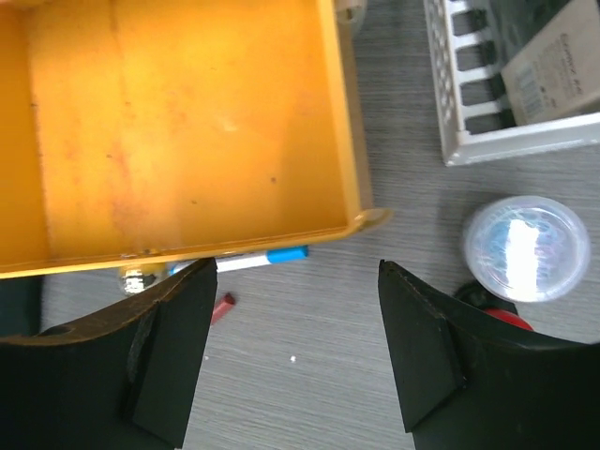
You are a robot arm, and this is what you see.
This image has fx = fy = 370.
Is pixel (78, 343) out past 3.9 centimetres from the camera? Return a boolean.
True
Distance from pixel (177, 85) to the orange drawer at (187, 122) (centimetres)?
2.1 centimetres.
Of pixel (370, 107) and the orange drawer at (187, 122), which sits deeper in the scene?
Pixel (370, 107).
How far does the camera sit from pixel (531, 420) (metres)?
0.056 metres.
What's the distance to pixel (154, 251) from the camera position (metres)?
0.205 metres.
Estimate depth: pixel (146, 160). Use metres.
0.210 metres.
